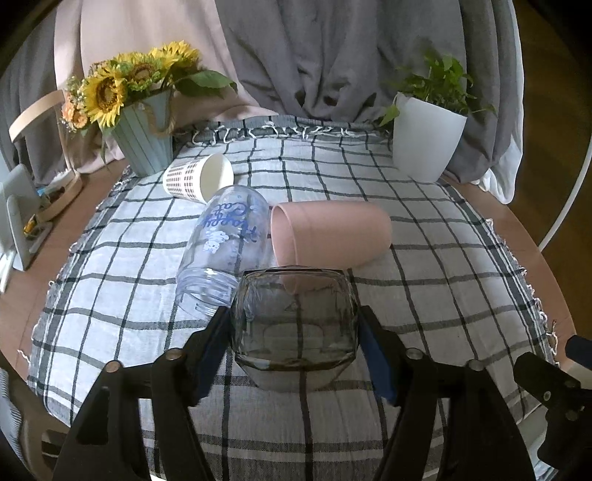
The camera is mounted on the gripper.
depth to the checked cloth at (426, 288) = 21 cm
depth to the checked paper cup at (200, 177) = 26 cm
sensor-to-sunflower vase at (144, 144) distance = 33 cm
viewer distance to the white plant pot at (426, 144) = 32 cm
the pink cup at (333, 233) distance from viewpoint = 19 cm
the spot at (214, 67) depth = 38 cm
the checked cloth at (426, 288)–the pink cup at (333, 233) distance = 13 cm
